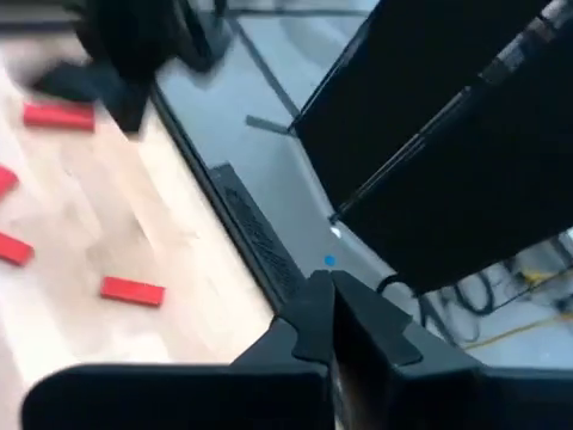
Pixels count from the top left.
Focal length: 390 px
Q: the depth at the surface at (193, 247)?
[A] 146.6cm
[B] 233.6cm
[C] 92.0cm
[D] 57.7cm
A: [D] 57.7cm
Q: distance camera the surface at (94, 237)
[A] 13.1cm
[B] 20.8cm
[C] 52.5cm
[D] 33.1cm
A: [C] 52.5cm
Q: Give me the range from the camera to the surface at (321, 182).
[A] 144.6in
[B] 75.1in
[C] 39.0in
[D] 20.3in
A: [B] 75.1in
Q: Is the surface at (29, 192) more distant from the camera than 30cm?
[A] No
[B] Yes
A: [B] Yes
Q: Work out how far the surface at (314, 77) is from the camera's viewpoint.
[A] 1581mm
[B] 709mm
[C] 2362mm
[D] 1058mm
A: [C] 2362mm
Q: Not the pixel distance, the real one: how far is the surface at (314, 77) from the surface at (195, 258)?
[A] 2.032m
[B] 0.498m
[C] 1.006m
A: [A] 2.032m
